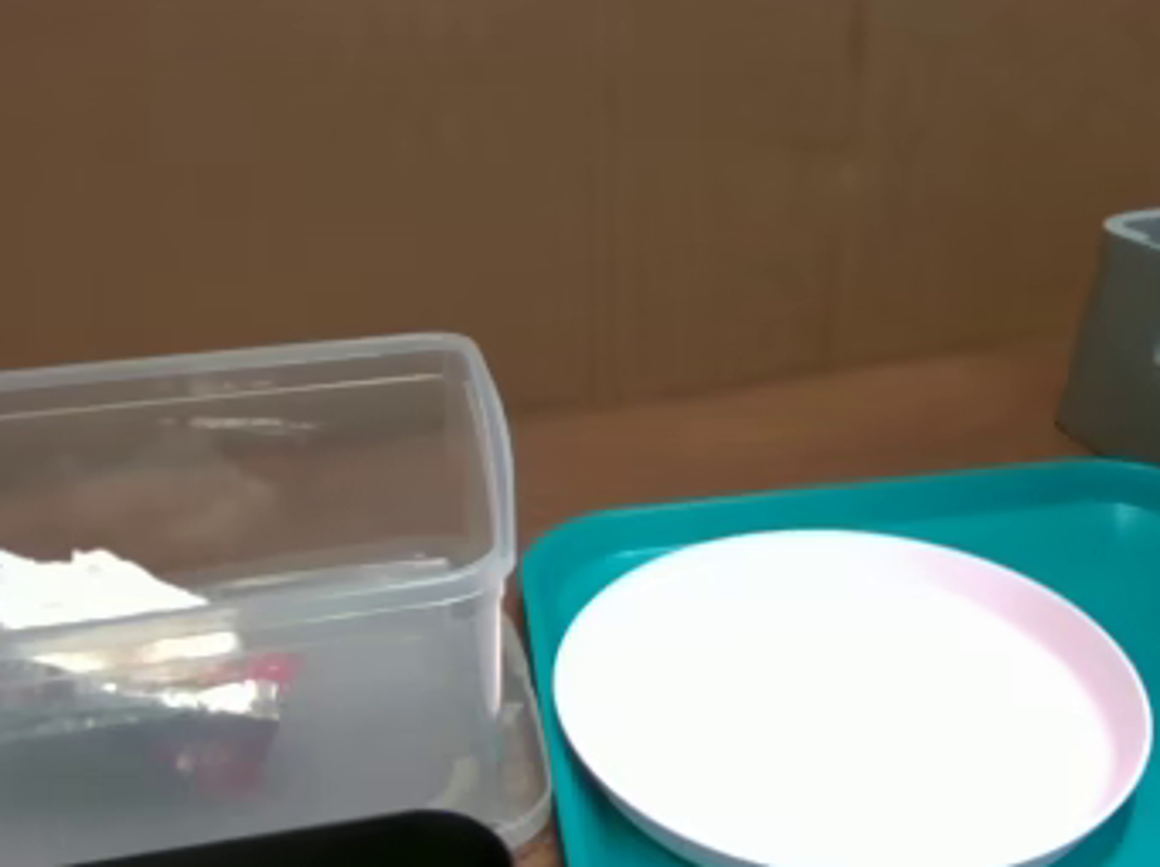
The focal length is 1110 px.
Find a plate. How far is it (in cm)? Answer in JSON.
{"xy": [852, 712], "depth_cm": 37.1}
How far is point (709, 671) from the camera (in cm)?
39.3
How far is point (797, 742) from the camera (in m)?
0.361
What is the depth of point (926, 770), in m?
0.346
